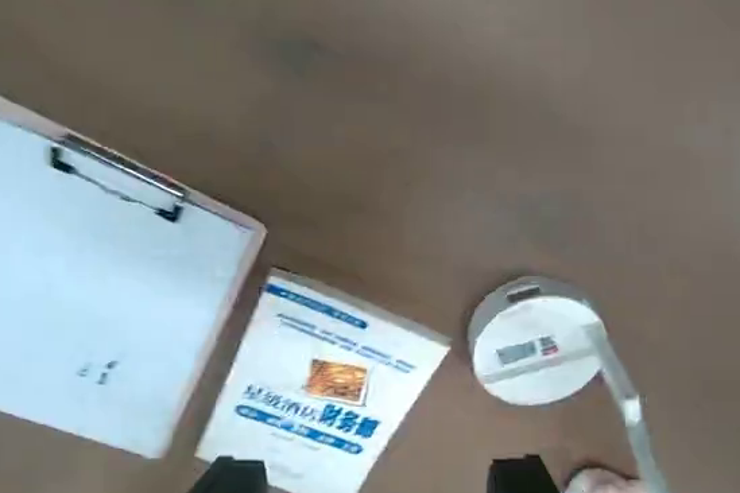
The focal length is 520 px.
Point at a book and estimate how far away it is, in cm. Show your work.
Pixel: (325, 385)
Edges: (235, 360), (399, 425)
Span in the image = √((399 − 235)² + (425 − 360)²) = 176 px
Actual span ≈ 16.9 cm
Distance from the camera = focal length × actual span ÷ span in the image = 520 × 16.9 ÷ 176 = 49.9 cm
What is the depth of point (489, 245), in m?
0.438
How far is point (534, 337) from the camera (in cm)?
44.3
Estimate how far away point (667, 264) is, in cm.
45.3
